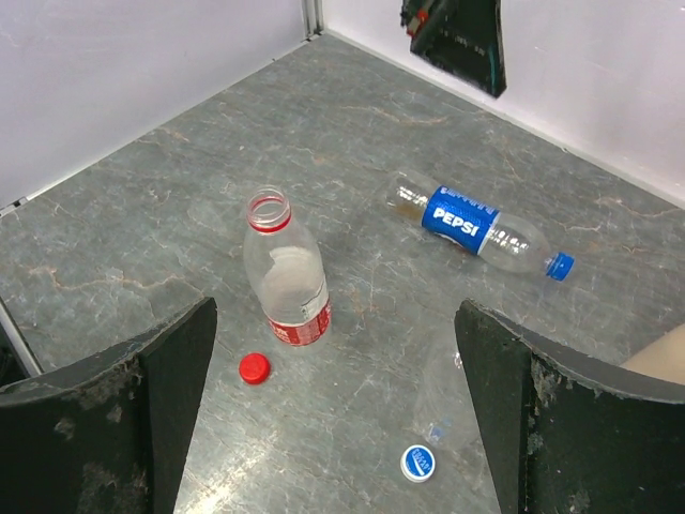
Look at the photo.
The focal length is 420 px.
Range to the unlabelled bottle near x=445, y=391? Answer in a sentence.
The camera is 42.9 cm from the unlabelled bottle near x=445, y=391.
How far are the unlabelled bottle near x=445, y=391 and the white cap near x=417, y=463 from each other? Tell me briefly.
Best guess: 8.0 cm.
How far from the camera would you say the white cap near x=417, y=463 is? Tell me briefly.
Estimated at 37.9 cm.
